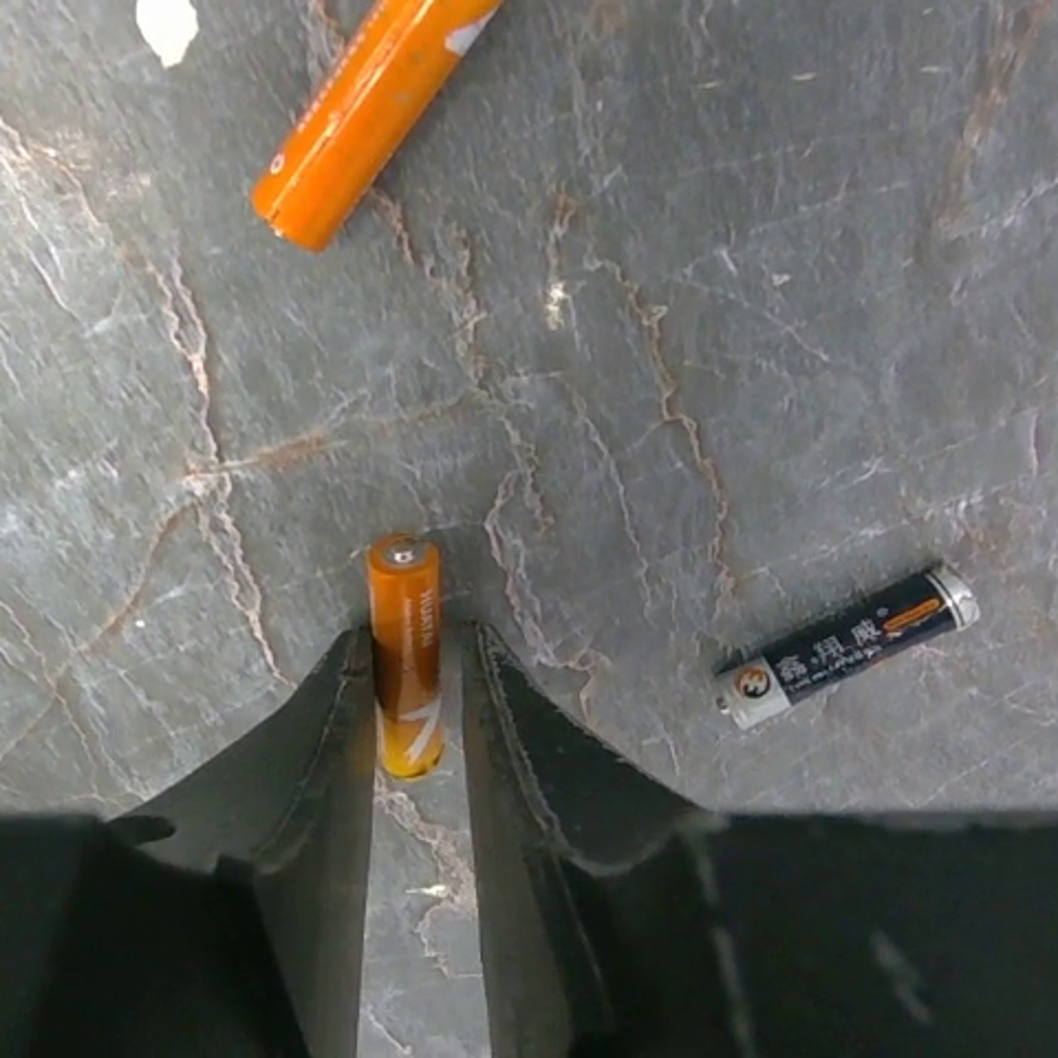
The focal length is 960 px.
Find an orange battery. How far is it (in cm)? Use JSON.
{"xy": [408, 45], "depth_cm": 9.7}
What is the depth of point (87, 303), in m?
0.117
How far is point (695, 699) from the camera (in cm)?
16.8
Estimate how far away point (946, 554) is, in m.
0.154
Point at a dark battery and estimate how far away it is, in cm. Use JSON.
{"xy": [922, 607], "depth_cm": 15.0}
